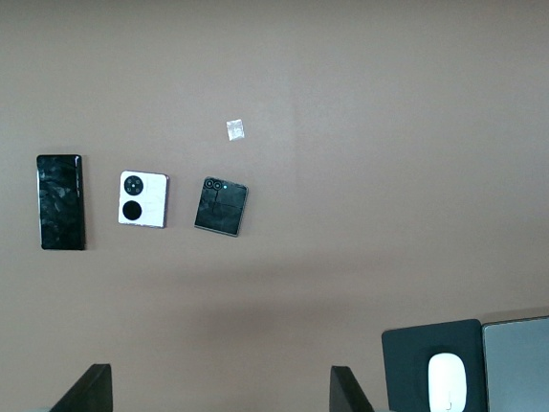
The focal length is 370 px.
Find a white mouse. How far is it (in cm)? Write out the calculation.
Location: (446, 384)
Edges: (428, 384), (466, 384)
Span in the image = 466 − 428 = 38 px
Physical span ≈ 6.0 cm
Depth = focal length × physical span / span in the image = 370 × 6.0 / 38 = 58.4 cm
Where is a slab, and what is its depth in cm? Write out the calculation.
Location: (62, 201)
Edges: (59, 155), (63, 249)
Span in the image = √((63 − 59)² + (249 − 155)²) = 94 px
Physical span ≈ 15.4 cm
Depth = focal length × physical span / span in the image = 370 × 15.4 / 94 = 60.6 cm
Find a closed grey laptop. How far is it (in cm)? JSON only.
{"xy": [516, 378], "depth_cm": 60.8}
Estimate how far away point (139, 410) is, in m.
0.658
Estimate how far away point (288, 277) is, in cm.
61.3
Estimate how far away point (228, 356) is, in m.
0.636
